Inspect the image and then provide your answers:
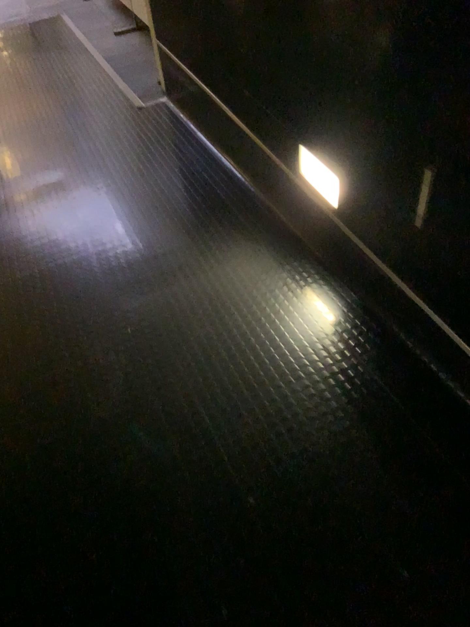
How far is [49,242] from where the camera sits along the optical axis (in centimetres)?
225

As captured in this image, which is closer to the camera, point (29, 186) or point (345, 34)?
point (345, 34)

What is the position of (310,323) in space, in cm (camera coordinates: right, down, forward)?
(25, 5, 172)

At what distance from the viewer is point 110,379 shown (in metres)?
1.64

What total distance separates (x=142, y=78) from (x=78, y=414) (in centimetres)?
311

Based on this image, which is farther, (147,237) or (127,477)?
(147,237)

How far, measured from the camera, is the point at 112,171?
2.65m

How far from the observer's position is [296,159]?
1886 mm

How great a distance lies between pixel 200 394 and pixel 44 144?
6.85 ft

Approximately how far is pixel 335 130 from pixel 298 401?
80 centimetres

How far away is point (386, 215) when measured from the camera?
146 cm

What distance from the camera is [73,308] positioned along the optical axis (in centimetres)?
191

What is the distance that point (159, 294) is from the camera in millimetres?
1916

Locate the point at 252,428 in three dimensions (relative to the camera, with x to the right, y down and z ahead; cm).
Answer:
(5, 34, 145)

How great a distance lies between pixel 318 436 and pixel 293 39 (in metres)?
1.14

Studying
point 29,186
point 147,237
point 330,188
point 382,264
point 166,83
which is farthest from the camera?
point 166,83

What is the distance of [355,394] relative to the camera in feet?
4.90

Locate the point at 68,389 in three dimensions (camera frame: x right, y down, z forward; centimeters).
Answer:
(-52, 26, 163)

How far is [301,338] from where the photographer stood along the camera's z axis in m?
1.67

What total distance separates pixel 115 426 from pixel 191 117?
76.1 inches

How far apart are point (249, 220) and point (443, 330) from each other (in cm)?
102

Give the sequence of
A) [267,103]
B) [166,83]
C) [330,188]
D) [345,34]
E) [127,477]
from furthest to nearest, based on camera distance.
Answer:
[166,83]
[267,103]
[330,188]
[127,477]
[345,34]

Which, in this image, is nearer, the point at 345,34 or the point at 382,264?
the point at 345,34
